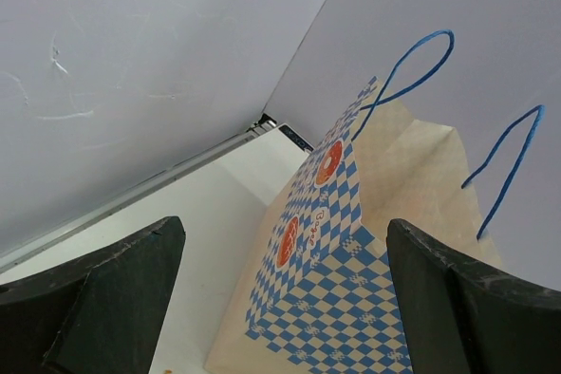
1. How far is the bag at (310, 337) laterally from where the fingertips are? Report lengths in cm. A rough figure will do.
right: 2 cm
2. How far forward of the tool tip is the bag at (310, 337), along the tool axis?
(a) 6 cm
(b) 2 cm
(c) 3 cm
b
